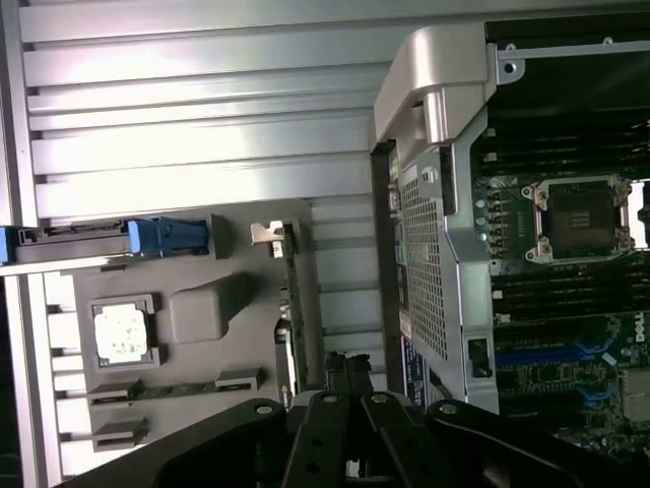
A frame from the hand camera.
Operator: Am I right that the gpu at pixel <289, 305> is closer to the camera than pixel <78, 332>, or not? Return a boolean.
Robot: true
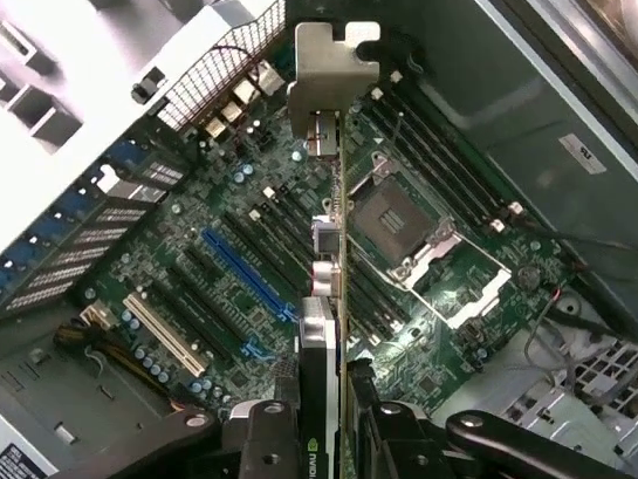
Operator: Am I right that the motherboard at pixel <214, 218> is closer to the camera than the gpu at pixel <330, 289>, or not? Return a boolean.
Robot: false
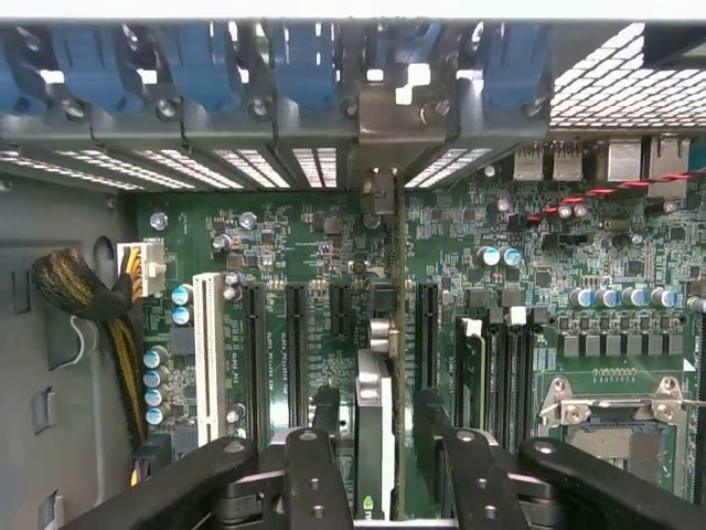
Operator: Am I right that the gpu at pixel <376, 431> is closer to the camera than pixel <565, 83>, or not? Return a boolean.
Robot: false
